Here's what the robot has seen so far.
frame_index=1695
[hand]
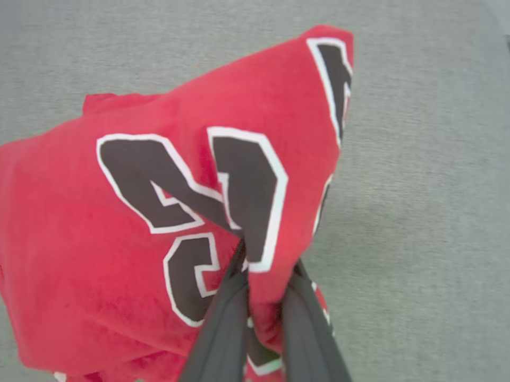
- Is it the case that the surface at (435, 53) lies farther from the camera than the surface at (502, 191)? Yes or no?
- yes
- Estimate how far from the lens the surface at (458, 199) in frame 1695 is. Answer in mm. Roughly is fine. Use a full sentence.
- The camera sees the surface at (458, 199) in frame 1695 at a depth of 211 mm.
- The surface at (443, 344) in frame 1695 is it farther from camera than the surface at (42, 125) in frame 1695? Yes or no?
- no
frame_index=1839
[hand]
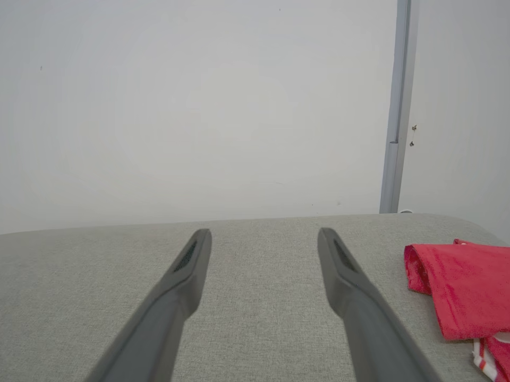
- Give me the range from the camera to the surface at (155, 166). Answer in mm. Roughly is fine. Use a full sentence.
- Along the camera's viewing axis, the surface at (155, 166) is 667 mm out.
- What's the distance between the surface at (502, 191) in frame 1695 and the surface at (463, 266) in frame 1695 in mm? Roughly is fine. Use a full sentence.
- The straight-line distance between the surface at (502, 191) in frame 1695 and the surface at (463, 266) in frame 1695 is 77 mm.
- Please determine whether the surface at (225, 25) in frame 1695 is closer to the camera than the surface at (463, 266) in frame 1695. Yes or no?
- no
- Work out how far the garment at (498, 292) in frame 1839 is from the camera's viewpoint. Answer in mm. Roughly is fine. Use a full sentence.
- The garment at (498, 292) in frame 1839 is at a depth of 235 mm.
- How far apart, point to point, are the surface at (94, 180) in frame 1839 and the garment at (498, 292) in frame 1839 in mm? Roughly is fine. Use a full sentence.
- A straight line from the surface at (94, 180) in frame 1839 to the garment at (498, 292) in frame 1839 would be 798 mm long.
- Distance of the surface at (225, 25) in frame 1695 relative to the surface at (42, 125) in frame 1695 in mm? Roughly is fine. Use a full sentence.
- The surface at (225, 25) in frame 1695 lies at a distance from the surface at (42, 125) in frame 1695 of about 187 mm.
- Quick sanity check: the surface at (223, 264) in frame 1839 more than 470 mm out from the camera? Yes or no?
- no
